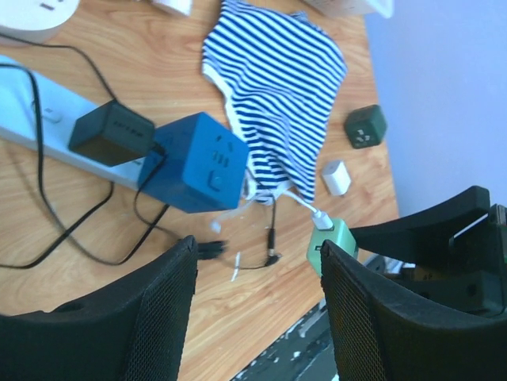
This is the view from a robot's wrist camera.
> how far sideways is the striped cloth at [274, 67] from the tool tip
1.5cm right or so.
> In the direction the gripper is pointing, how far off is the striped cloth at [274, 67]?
33.3cm in the pointing direction.
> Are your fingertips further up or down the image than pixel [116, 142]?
The fingertips are further down in the image.
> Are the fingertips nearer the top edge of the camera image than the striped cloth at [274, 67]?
No.
